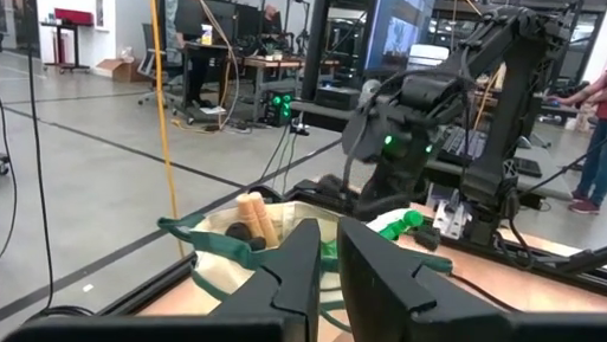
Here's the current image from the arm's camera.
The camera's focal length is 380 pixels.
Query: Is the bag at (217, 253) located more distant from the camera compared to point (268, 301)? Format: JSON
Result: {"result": true}
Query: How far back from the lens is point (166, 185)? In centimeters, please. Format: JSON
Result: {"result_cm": 280.4}
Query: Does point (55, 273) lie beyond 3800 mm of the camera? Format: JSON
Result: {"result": false}
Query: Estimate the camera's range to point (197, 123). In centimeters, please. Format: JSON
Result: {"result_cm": 448.5}
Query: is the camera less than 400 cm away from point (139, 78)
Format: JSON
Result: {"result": false}
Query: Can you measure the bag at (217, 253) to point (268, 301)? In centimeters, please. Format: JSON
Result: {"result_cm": 31.0}
